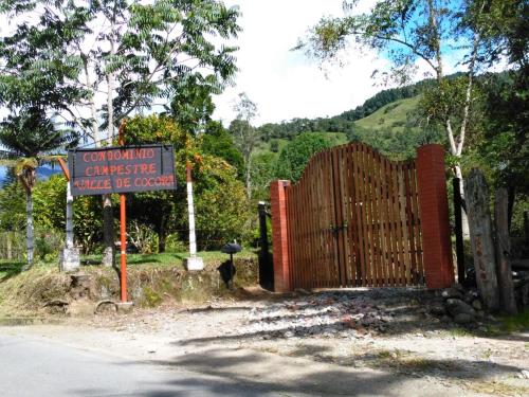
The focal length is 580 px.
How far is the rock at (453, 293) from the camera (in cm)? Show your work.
Endpoints: (440, 293), (462, 293)
Real size ≈ 33.9 cm
Apparent size = 462 − 440 = 22 px
Distance = focal length × real size ÷ apparent size = 580 × 33.9 ÷ 22 = 893.7 cm
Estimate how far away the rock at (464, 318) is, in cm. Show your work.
Endpoints: (453, 317), (474, 319)
Real size ≈ 30.2 cm
Apparent size = √((474 − 453)² + (319 − 317)²) = 21 px
Distance = focal length × real size ÷ apparent size = 580 × 30.2 ÷ 21 = 834.1 cm
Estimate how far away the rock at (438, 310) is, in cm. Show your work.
Endpoints: (429, 310), (445, 311)
Real size ≈ 24.1 cm
Apparent size = √((445 − 429)² + (311 − 310)²) = 16 px
Distance = focal length × real size ÷ apparent size = 580 × 24.1 ÷ 16 = 873.6 cm
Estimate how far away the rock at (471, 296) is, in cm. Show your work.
Endpoints: (464, 296), (479, 296)
Real size ≈ 22.8 cm
Apparent size = 479 − 464 = 15 px
Distance = focal length × real size ÷ apparent size = 580 × 22.8 ÷ 15 = 881.6 cm
